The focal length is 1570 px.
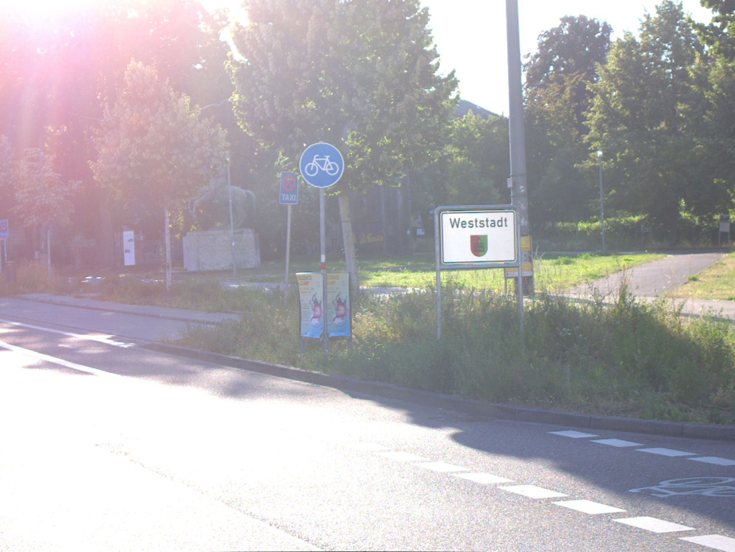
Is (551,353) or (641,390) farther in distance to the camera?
(551,353)

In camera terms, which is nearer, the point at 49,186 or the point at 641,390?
the point at 641,390

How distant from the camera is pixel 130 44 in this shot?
7538cm

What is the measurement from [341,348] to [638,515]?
1110cm

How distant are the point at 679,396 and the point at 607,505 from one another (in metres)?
5.69

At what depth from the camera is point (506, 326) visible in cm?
1976

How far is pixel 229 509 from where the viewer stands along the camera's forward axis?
31.9 feet

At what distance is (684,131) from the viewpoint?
78.3 m

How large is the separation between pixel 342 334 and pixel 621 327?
12.0 feet

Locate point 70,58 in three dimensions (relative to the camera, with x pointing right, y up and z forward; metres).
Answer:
(-13.99, 10.17, 73.82)

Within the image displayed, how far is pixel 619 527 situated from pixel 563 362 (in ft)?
24.4

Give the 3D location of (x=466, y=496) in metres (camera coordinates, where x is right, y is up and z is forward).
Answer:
(0.64, -1.41, 10.19)

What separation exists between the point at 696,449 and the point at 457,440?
6.56ft

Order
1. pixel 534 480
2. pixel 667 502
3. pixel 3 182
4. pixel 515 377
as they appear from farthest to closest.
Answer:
1. pixel 3 182
2. pixel 515 377
3. pixel 534 480
4. pixel 667 502

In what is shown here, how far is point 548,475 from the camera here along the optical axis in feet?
36.8

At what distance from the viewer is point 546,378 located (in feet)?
50.9

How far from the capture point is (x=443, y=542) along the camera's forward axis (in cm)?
855

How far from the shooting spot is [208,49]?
76.0m

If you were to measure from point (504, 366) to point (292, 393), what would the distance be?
339 cm

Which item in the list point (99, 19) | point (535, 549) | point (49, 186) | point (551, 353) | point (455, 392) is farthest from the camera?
point (99, 19)

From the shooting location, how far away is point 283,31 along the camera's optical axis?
1108 inches

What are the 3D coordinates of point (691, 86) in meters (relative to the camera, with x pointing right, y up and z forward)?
(16.27, 9.44, 79.43)

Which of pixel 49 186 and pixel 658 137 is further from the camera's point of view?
pixel 658 137
